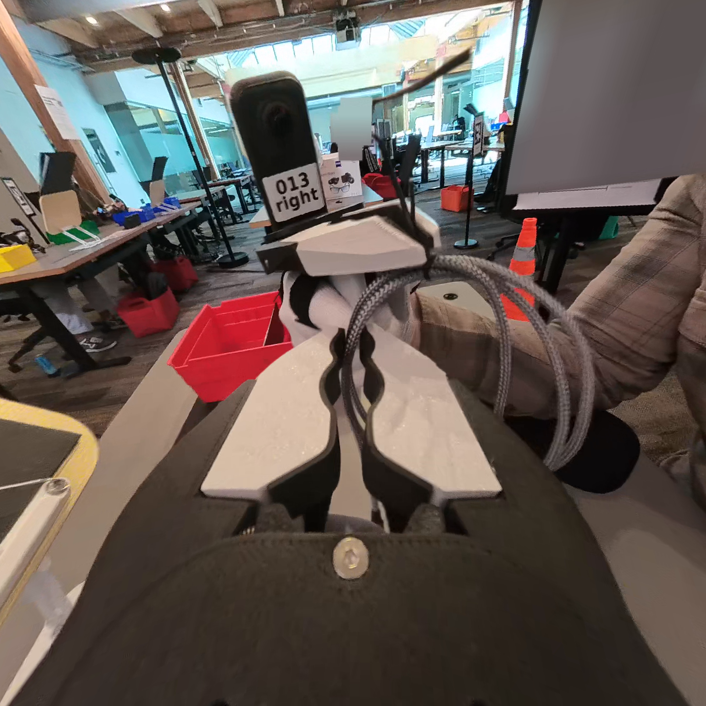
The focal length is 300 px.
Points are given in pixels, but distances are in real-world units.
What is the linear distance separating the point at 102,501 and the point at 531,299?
1.04 meters

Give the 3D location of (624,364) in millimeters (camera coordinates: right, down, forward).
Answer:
(286, 12, 311)

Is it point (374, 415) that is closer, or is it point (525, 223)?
point (374, 415)

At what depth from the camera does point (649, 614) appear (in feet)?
0.79

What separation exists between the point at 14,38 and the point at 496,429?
201.73 inches

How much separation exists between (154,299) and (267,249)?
8.980 ft

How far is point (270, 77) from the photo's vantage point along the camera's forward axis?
0.554 ft

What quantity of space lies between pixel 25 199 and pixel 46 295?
1450 mm

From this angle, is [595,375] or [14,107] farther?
[14,107]

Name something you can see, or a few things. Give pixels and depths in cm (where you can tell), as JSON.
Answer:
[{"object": "braided grey usb-c cables", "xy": [550, 343]}, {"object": "red bin", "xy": [233, 355], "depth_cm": 45.5}]

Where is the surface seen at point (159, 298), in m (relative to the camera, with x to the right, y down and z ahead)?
(-1.541, -0.438, 2.363)

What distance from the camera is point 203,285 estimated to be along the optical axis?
10.691 ft

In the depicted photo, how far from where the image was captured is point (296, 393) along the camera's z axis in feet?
0.29

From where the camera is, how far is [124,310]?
7.527 feet

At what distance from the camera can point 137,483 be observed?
16.24 inches

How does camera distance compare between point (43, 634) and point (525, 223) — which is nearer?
point (43, 634)

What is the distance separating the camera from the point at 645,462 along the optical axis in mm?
336

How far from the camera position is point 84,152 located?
3.32 m
